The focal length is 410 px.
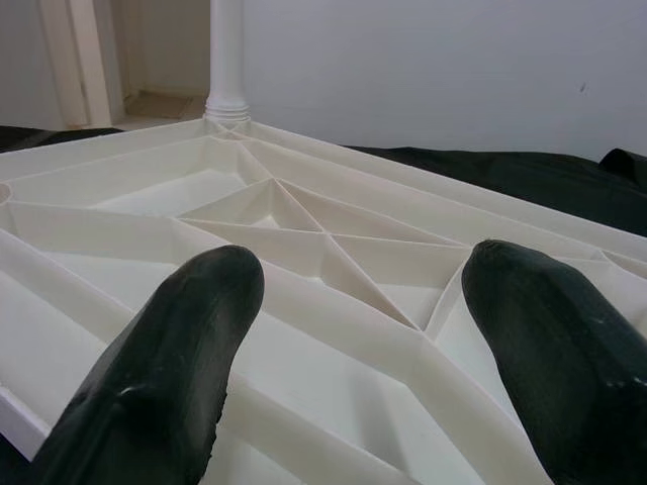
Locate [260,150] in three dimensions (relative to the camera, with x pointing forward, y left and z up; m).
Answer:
(0.362, 0.057, 0.079)

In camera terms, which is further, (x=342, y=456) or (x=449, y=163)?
(x=449, y=163)

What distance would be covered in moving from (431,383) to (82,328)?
0.142m

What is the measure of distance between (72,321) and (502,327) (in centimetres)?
16.3

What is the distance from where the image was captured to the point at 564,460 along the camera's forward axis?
65mm

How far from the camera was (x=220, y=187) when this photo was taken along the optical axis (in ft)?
1.072

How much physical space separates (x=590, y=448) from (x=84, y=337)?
168mm

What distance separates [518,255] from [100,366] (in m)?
0.076

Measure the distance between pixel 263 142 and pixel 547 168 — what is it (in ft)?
1.130

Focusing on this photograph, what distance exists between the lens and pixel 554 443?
0.067 meters

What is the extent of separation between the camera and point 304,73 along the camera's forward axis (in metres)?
0.478

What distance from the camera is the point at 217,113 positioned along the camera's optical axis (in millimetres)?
382

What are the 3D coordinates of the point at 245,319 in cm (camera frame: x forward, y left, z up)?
(9.1, 1.8, -1.8)

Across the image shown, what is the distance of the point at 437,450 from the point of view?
0.147 metres

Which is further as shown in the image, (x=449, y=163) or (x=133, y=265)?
(x=449, y=163)

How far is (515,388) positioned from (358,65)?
46.6cm

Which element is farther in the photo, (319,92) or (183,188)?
(319,92)

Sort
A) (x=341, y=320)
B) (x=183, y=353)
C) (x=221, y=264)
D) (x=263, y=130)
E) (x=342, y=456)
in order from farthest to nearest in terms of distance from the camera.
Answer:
(x=263, y=130)
(x=341, y=320)
(x=342, y=456)
(x=221, y=264)
(x=183, y=353)

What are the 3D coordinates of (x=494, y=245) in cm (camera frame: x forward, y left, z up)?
(9.0, -3.7, -0.1)

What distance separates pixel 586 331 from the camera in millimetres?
63

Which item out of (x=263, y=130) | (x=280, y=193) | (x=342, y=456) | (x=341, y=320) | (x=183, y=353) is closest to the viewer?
(x=183, y=353)

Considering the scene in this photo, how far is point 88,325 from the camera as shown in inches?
6.43

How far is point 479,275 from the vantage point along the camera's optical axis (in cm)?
9.1
